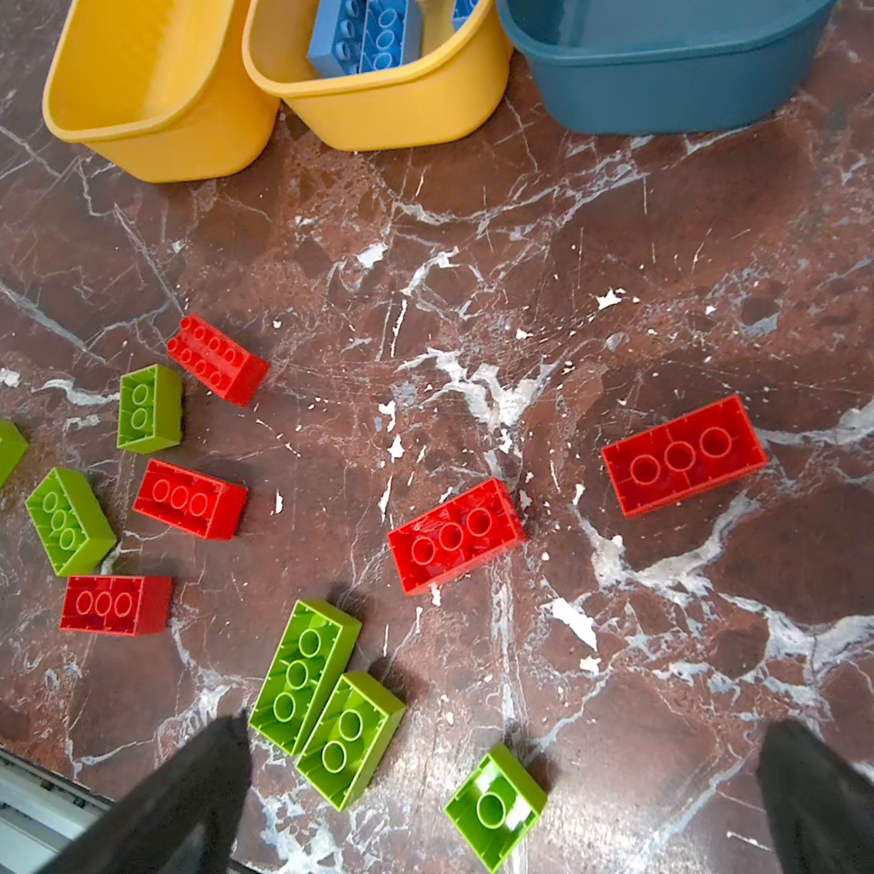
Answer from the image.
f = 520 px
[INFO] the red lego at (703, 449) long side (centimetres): 6
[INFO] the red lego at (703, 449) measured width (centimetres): 3
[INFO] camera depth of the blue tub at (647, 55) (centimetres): 23
